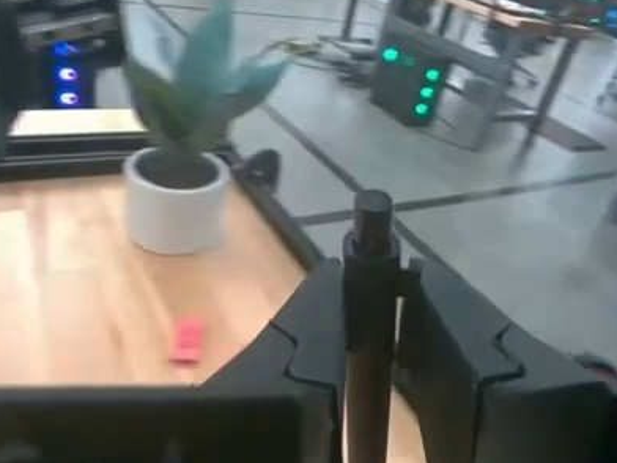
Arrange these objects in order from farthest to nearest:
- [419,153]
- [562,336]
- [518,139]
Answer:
1. [518,139]
2. [419,153]
3. [562,336]

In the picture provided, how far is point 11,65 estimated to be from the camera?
25.3 cm

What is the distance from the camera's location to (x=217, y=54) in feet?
1.627

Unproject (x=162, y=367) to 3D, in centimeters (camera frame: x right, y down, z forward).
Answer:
(-11.1, 10.4, 39.8)

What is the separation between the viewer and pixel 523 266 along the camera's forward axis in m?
2.240

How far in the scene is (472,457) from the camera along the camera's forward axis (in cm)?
6.5

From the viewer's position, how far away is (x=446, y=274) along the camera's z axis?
98mm

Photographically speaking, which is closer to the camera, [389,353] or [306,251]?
[389,353]

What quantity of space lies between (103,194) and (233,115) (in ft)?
0.692

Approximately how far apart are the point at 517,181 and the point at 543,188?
15.9 cm

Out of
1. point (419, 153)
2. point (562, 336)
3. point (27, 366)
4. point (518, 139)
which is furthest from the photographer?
point (518, 139)

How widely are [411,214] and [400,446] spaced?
2135mm

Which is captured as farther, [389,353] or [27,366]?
[27,366]

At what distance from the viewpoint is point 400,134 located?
3326mm

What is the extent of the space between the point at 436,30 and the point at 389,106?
0.768 m

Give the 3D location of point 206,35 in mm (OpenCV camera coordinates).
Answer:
(-100, -194, 498)

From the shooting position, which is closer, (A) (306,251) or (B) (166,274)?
(B) (166,274)

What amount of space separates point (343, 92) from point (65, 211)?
3493 mm

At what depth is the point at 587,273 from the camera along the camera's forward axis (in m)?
2.300

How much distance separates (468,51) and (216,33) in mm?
3201

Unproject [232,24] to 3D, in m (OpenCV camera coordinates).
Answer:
(-0.077, -0.210, 0.511)

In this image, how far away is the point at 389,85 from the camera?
3.582 metres

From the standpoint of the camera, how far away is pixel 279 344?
0.235 ft
